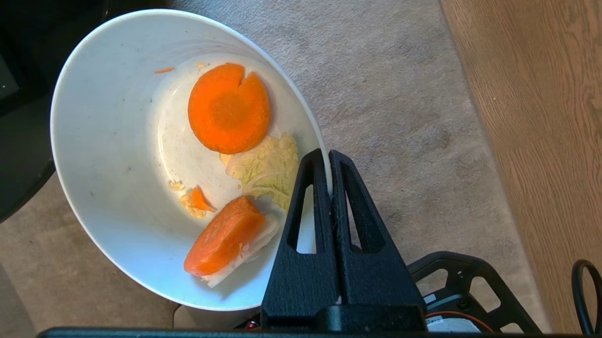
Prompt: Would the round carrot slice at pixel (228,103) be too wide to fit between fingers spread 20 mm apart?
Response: yep

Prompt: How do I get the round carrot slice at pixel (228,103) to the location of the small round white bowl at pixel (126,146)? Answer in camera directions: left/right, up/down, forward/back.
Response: left: 53 mm, down: 19 mm, forward: 8 mm

